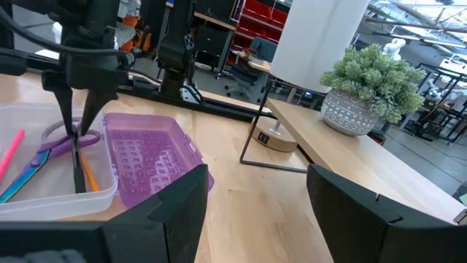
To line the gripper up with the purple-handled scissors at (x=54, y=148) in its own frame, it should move 10.1 inches to the left and 3.0 inches down.
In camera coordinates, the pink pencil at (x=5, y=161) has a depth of 11.2 inches.
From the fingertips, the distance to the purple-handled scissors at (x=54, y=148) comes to 13.1 inches.
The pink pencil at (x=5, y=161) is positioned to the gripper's left.
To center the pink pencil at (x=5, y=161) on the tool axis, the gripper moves 11.5 inches to the left and 3.1 inches down.
